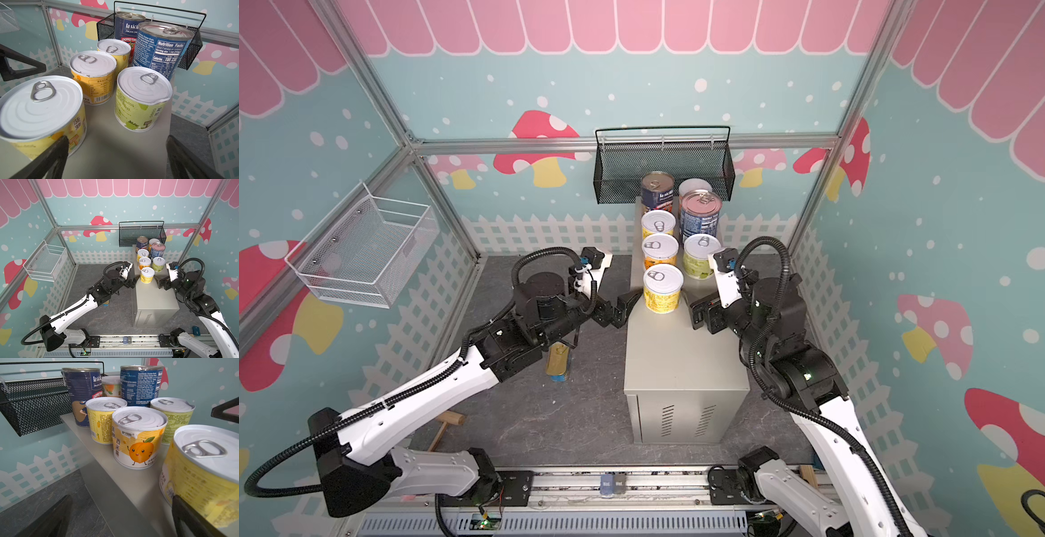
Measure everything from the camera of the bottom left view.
<question>If the gripper moves 4 inches in the direction it points, is it still short of the peach can @ (x=138, y=444), or not? Yes or no?</question>
<answer>no</answer>
<question>How far must the arm move sideways so the gripper is aligned with the peach can @ (x=138, y=444), in inches? Digits only. Positive means right.</question>
<answer>0.9</answer>
